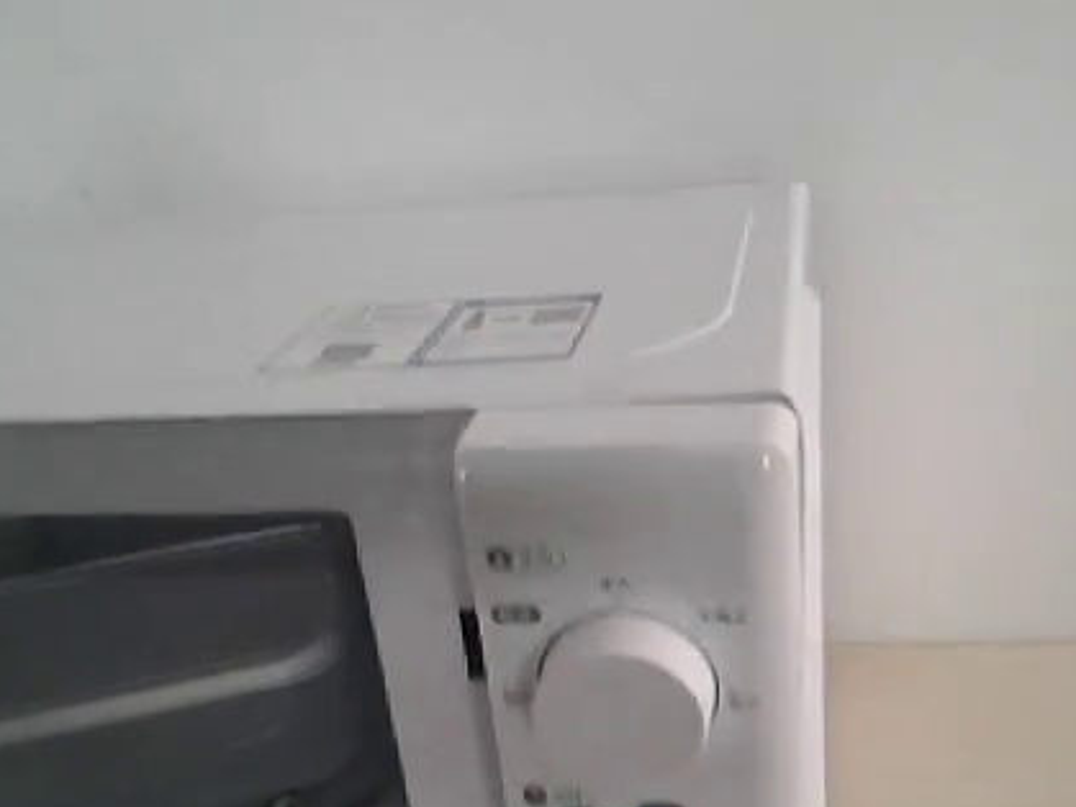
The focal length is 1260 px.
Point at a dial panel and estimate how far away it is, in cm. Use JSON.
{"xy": [625, 687], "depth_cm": 30.1}
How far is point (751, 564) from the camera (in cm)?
29.5
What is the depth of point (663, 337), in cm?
34.9
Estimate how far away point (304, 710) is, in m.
0.480
